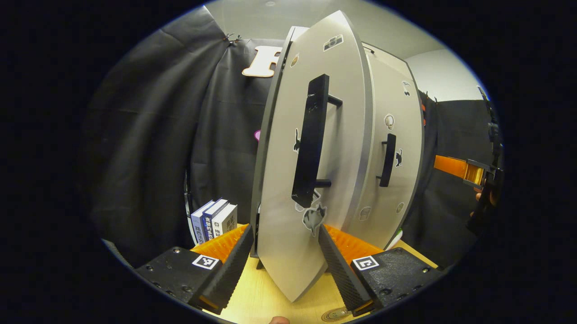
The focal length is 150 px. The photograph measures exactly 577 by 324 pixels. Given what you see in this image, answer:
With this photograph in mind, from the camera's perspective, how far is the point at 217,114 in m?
0.64

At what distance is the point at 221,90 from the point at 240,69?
181 millimetres

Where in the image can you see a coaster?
[334,314]

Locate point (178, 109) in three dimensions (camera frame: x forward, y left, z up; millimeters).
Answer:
(424, 447, 255)

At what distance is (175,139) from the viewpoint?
447 mm

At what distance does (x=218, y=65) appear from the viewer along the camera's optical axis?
1.852 feet

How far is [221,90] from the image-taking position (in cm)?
61.6

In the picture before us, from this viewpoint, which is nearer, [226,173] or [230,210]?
[230,210]

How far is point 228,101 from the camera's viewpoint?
0.64 meters

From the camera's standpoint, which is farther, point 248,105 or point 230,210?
point 248,105

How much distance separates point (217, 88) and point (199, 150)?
386 millimetres

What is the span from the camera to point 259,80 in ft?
2.10

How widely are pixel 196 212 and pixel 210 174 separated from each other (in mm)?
324

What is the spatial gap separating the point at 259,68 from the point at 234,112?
31.4 cm

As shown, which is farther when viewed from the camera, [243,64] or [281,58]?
[243,64]

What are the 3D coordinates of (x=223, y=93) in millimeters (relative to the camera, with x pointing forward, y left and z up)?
(627, 340, 425)

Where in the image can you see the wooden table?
(261, 292)

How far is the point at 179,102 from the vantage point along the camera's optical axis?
0.41 metres

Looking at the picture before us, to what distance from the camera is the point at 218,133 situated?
66.2 centimetres
